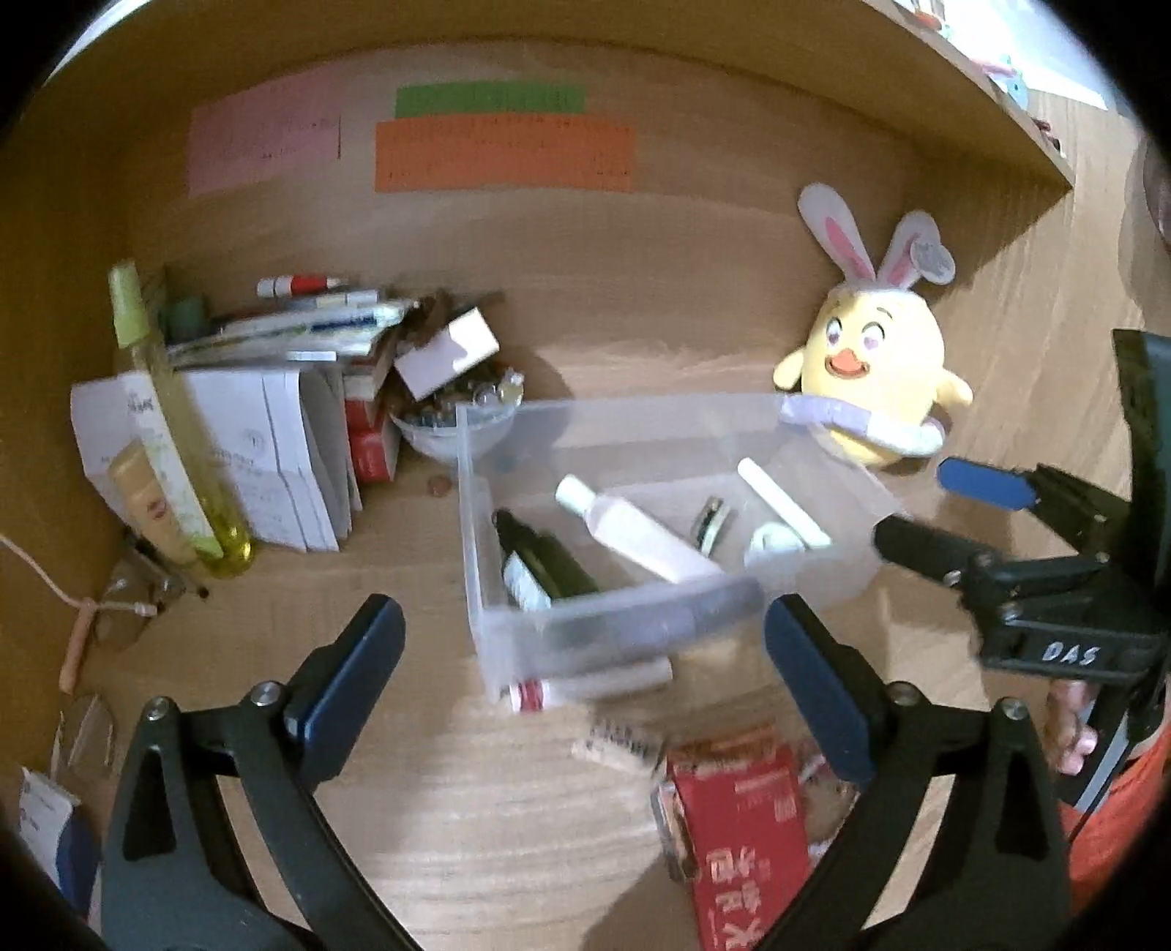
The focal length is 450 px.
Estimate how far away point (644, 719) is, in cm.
20.4
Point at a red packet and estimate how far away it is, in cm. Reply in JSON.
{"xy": [746, 824], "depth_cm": 14.0}
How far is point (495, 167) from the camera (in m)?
0.287
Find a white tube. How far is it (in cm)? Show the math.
Location: (615, 523)
Opposite edges: (622, 554), (649, 516)
Size in the image = sqrt((649 - 622)**2 + (554 - 516)**2) = 47 px
Actual size ~ 3.1 cm
Distance from the camera = focal length * actual size / size in the image = 450 * 3.1 / 47 = 29.7 cm
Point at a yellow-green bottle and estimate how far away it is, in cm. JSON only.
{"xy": [217, 526], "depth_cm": 22.3}
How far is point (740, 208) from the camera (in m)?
0.345
